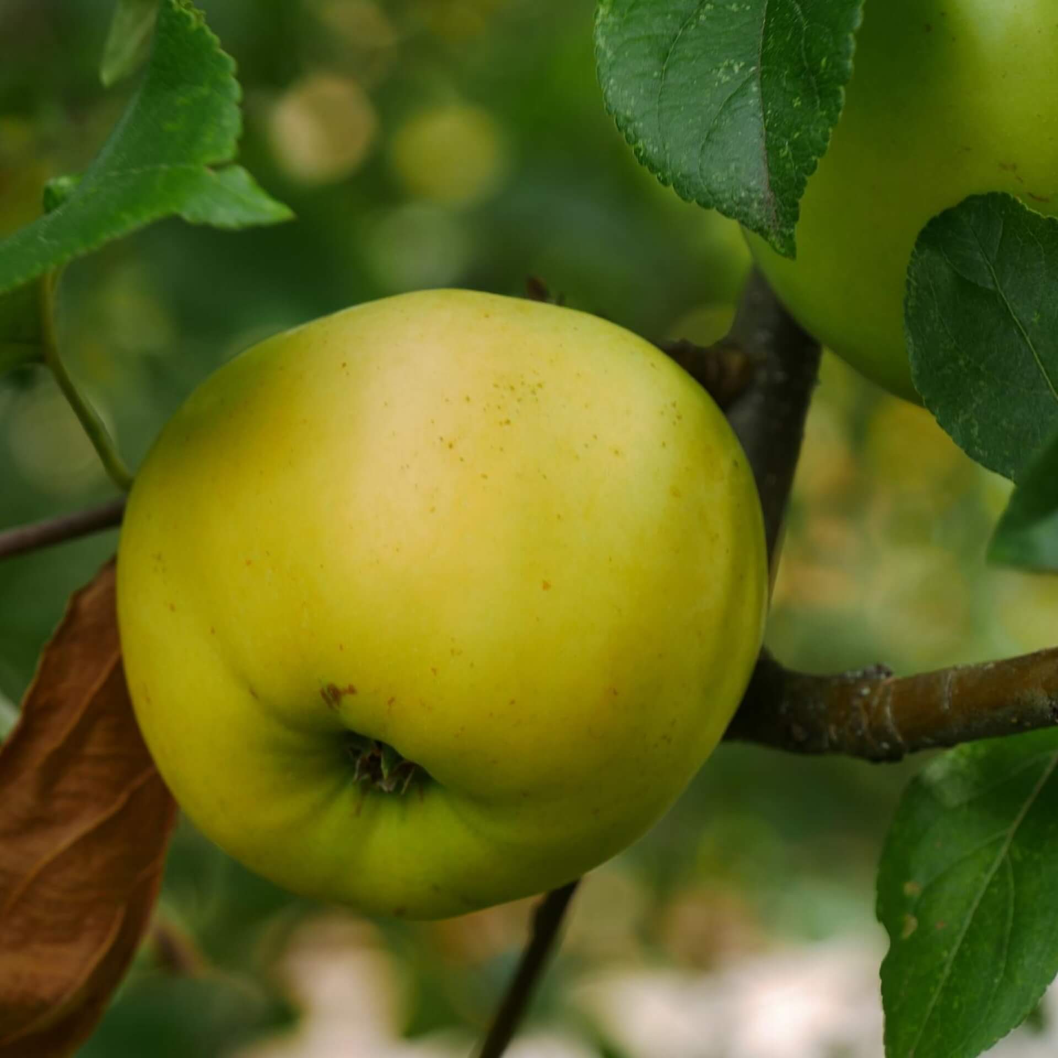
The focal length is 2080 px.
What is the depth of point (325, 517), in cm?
23.2
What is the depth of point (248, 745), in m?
0.249
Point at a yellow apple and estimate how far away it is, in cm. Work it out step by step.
Pixel: (441, 597)
Endpoints: (145, 734), (743, 454)
Size in the image = sqrt((743 - 145)^2 + (734 - 454)^2) = 660 px
Real size: about 7.6 cm
Distance = focal length * real size / size in the image = 2080 * 7.6 / 660 = 24.0 cm
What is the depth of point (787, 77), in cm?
22.6
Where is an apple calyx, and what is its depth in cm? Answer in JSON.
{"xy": [380, 765], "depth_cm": 25.6}
